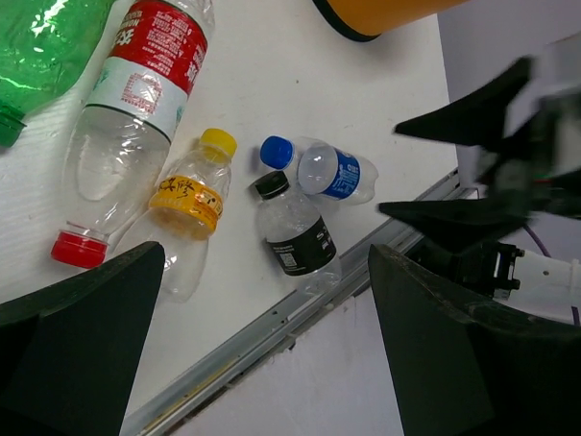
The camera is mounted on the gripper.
**Question:** If the gripper moved sideways into the green bottle @ (40, 22), which side of the gripper, right or left, would trail behind the contact, as the camera sees it?
**Answer:** right

**Question:** Which half, top or bottom, does the green bottle @ (40, 22) occupy after the frame is given a three-quarter turn clockwise?
**Answer:** bottom

